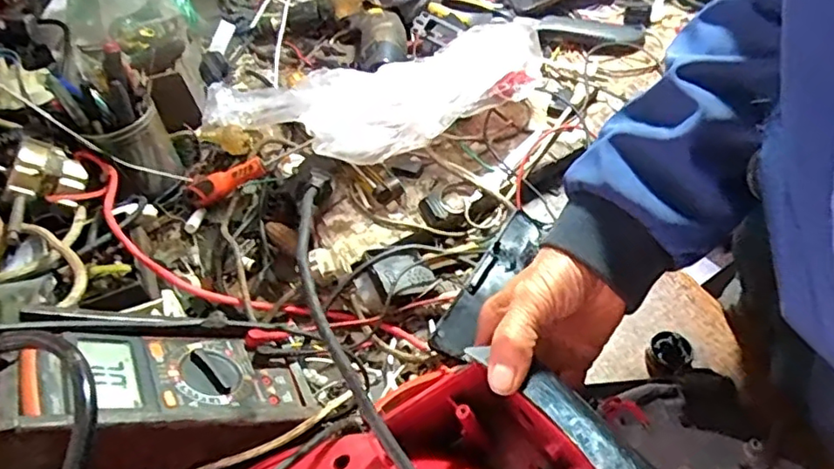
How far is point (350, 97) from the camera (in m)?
0.571
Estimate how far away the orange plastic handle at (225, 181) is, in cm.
63.6
